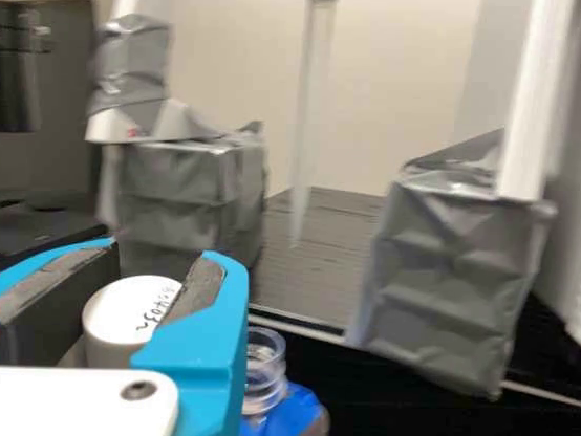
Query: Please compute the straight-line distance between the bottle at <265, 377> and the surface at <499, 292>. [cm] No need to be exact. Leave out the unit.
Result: 14
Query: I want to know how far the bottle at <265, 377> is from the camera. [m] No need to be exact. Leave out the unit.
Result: 0.24
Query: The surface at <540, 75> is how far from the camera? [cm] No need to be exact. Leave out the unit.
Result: 23
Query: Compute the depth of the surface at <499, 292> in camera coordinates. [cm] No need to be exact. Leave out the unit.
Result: 25
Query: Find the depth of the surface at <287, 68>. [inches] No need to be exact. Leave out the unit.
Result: 32
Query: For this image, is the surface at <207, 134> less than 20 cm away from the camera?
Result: no
